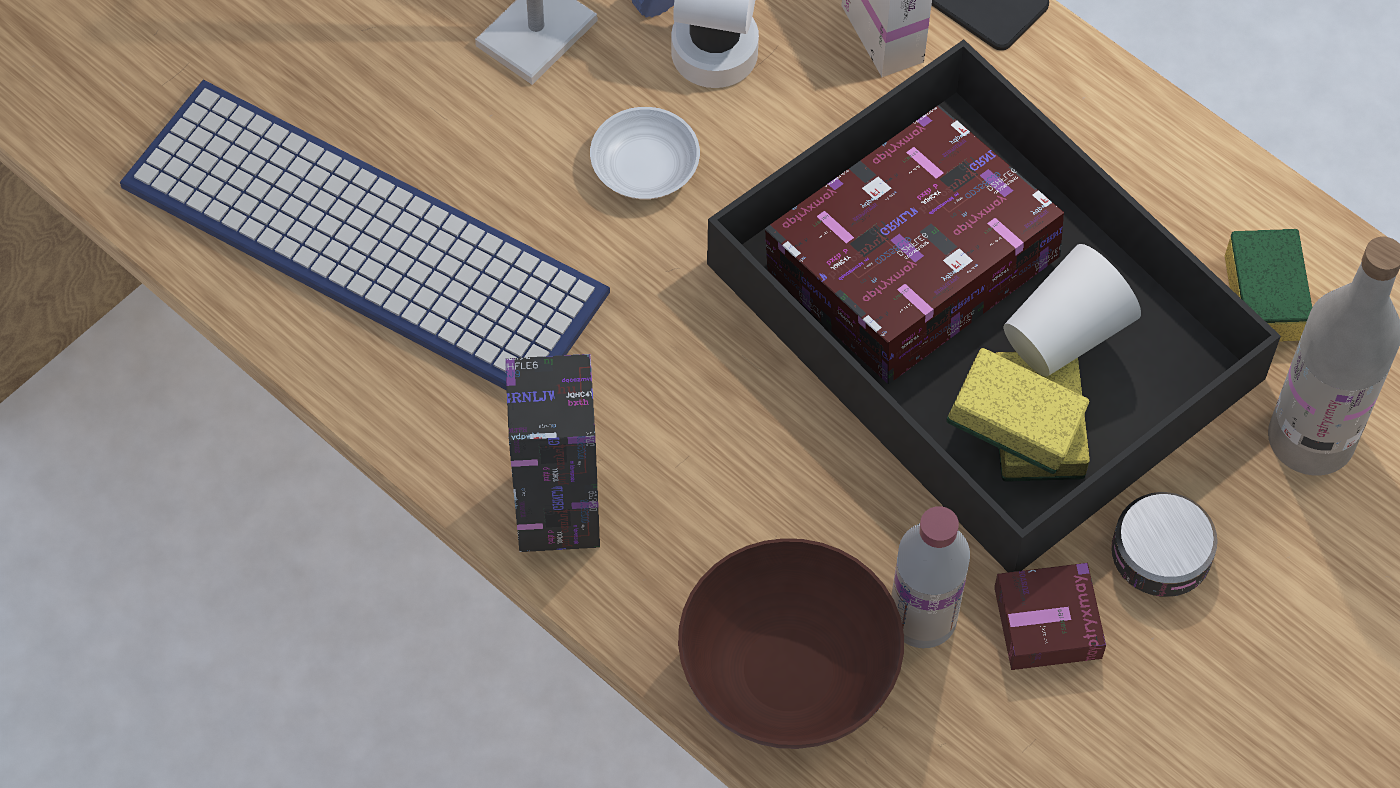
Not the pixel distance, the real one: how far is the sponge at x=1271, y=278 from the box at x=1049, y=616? About 0.38 meters.
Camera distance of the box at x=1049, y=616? About 2.48 meters.
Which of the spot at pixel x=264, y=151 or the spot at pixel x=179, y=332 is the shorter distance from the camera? The spot at pixel x=264, y=151.
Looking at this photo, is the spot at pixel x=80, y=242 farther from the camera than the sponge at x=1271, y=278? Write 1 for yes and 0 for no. 1
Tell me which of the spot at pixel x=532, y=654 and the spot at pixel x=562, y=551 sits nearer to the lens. The spot at pixel x=562, y=551.
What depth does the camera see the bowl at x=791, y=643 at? About 2.50 meters.
